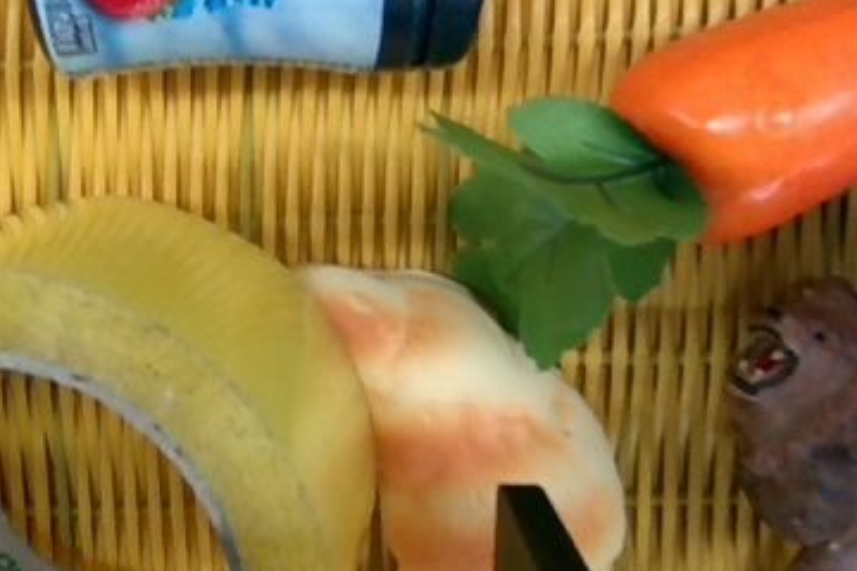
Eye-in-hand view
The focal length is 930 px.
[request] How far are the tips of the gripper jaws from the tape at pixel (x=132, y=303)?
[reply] 1.8 in
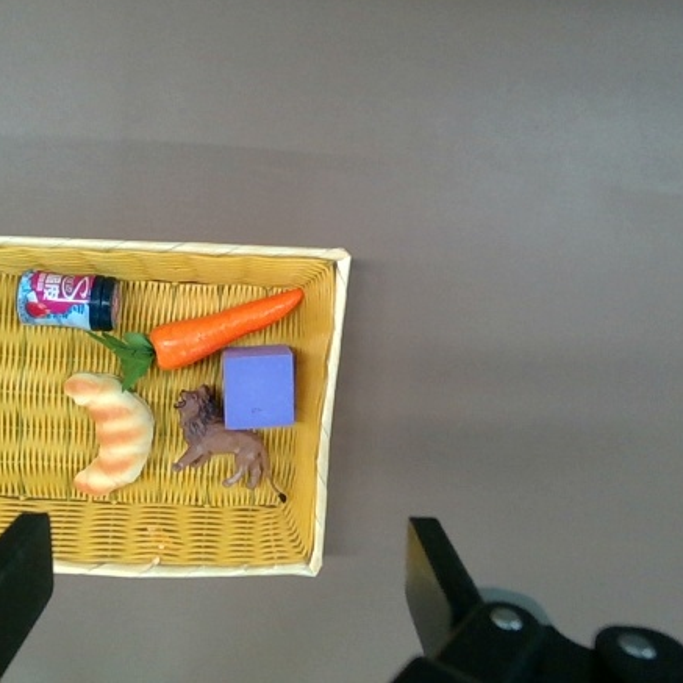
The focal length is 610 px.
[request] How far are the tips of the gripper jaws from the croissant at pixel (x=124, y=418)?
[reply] 15.4 in
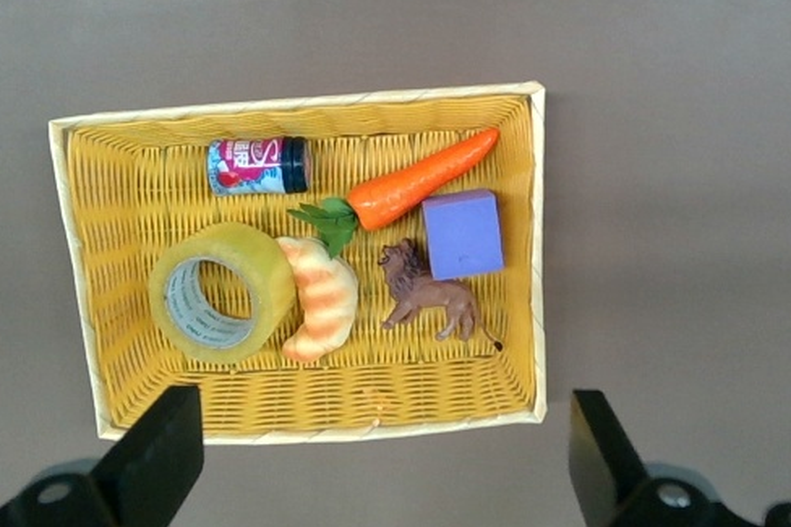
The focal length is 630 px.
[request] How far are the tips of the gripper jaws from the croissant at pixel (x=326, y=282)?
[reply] 15.2 in
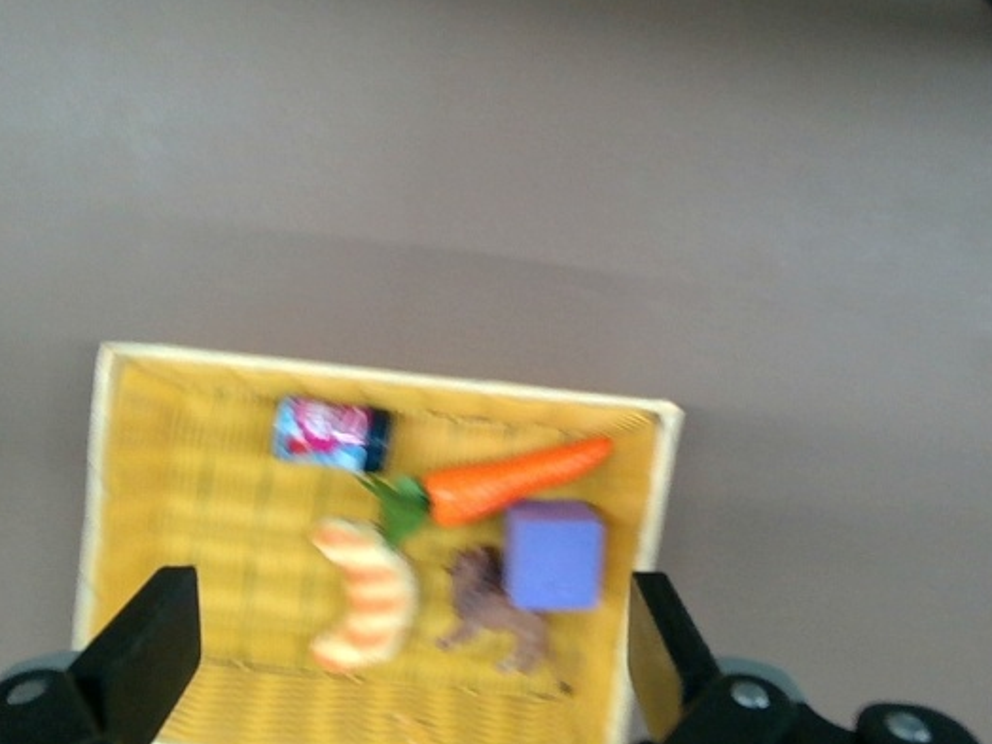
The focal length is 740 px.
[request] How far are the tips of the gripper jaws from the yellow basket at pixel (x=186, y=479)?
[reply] 17.3 in
